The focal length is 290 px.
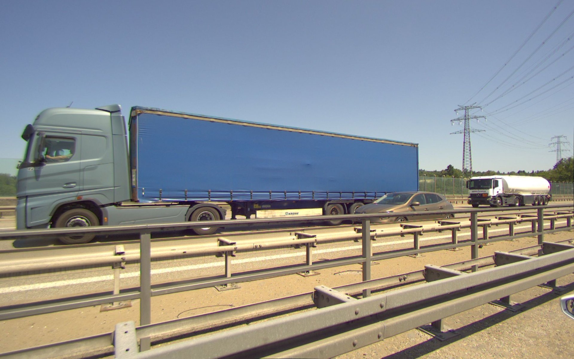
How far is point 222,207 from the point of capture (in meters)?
10.4

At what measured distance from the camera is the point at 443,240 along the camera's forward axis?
7.68 meters

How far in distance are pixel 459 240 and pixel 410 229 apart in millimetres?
2842

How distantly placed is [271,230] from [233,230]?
54.6 inches

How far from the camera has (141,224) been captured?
9.06m

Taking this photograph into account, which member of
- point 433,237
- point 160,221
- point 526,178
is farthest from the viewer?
point 526,178

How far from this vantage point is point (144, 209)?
30.2ft

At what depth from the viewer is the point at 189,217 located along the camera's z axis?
31.9ft

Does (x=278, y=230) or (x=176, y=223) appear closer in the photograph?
(x=176, y=223)

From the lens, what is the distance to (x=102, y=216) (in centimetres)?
893

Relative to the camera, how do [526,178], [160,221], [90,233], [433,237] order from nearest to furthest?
[433,237] → [160,221] → [90,233] → [526,178]

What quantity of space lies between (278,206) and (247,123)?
4.46 meters

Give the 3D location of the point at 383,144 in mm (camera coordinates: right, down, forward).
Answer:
(4730, -1804, 14741)

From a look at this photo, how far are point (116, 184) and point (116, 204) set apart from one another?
57 cm

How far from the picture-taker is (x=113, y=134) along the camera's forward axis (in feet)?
28.6

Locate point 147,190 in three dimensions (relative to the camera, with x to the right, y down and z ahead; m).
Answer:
(-4.41, 0.27, 9.15)

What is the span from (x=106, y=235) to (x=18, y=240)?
2153mm

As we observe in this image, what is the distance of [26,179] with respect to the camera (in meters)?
17.8

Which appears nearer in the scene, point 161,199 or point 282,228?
point 161,199

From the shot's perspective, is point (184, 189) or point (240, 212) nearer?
point (184, 189)

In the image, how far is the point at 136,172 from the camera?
9002mm

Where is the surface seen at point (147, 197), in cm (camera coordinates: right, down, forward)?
(-442, 45, 918)

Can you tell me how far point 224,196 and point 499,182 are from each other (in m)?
30.1
